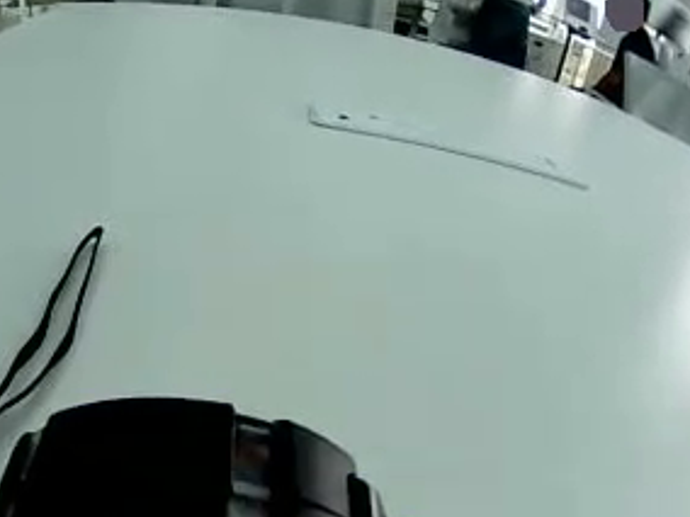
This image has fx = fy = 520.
(1) Is the spot at 611,243 nearer than 70 cm to the camera or not? True or false?
Solution: true
(2) Can you tell how far the spot at 27,367 is from the camera? Use a full sentence.
Solution: The spot at 27,367 sits 16.9 cm from the camera.
(3) So how far away from us is the spot at 623,265 in this picture? Use a full sentence.
Solution: Along the camera's viewing axis, the spot at 623,265 is 37.9 cm out.
(4) Depth of the spot at 341,292 from the viewer? Use a full sentence.
Solution: Along the camera's viewing axis, the spot at 341,292 is 25.7 cm out.
(5) am i right that the spot at 188,139 is further from camera than the spot at 234,438
True or false?
Solution: true
